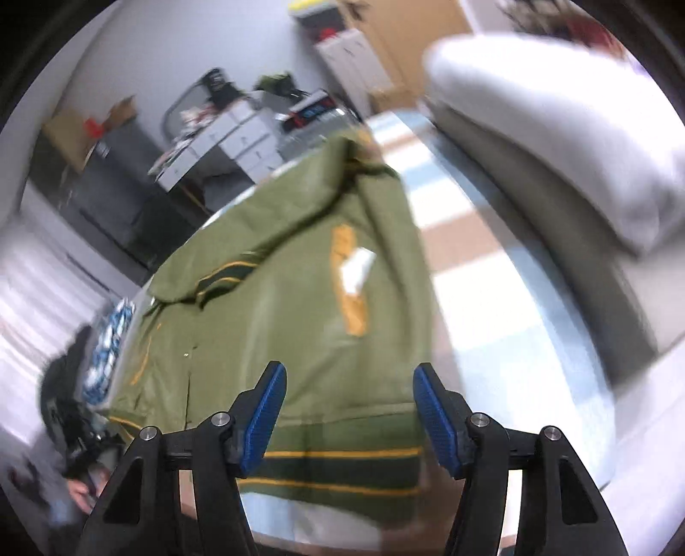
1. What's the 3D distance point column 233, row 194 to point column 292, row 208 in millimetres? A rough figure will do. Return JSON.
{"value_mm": 1746}
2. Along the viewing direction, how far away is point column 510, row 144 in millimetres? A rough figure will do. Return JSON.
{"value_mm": 155}
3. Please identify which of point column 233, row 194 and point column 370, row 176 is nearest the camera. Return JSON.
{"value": "point column 370, row 176"}
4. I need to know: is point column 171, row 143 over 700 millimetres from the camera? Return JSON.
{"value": true}
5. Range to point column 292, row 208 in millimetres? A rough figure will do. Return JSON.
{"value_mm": 313}
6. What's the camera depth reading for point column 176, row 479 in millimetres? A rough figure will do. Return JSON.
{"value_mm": 56}
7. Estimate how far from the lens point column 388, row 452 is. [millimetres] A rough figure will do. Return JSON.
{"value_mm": 130}
